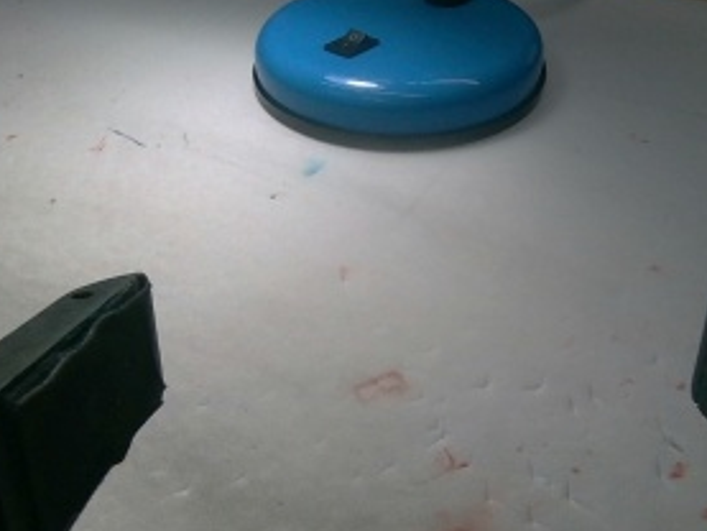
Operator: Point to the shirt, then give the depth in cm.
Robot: I can't tell, because I don't see any shirt.
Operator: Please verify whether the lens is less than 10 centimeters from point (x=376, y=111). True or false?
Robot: false
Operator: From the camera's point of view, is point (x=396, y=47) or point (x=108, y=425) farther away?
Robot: Point (x=396, y=47), by depth.
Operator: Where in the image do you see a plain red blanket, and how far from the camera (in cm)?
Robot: There isn't a plain red blanket in this view.
